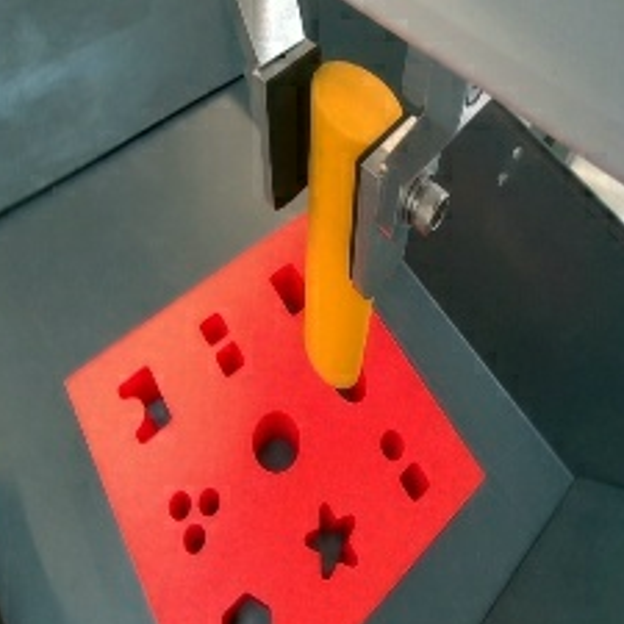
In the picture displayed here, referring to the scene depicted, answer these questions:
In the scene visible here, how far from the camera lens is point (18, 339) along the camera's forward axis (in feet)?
1.273

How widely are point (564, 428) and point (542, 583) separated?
10.4 centimetres

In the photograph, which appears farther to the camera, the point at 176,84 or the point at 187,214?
the point at 176,84

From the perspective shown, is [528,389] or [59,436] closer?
[59,436]

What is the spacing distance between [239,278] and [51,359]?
18.0cm

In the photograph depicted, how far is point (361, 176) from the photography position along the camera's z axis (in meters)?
0.113

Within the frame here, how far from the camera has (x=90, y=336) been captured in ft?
1.297

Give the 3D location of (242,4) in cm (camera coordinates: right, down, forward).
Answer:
(-1.9, -6.2, 11.6)

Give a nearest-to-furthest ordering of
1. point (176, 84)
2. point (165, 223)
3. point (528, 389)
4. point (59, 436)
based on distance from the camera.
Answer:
point (59, 436) < point (528, 389) < point (165, 223) < point (176, 84)

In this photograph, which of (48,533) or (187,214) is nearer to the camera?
(48,533)

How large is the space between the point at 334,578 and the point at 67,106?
43.2 centimetres

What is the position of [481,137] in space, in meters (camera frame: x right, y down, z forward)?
(0.140, -0.109, 0.356)

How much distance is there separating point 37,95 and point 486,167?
43.9 cm

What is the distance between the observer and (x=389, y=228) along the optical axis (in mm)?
116

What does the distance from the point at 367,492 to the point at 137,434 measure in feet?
0.566

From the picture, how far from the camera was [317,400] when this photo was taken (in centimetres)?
33.9

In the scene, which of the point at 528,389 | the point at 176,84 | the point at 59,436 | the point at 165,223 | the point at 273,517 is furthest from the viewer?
the point at 176,84

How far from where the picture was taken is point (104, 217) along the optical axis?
446 millimetres

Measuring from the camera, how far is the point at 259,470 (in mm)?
315

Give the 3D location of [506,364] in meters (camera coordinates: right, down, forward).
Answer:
(0.181, 0.037, 0.402)

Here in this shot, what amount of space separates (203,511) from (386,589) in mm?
134

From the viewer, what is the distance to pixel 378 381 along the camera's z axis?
34.9 centimetres

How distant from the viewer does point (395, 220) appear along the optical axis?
0.114 m
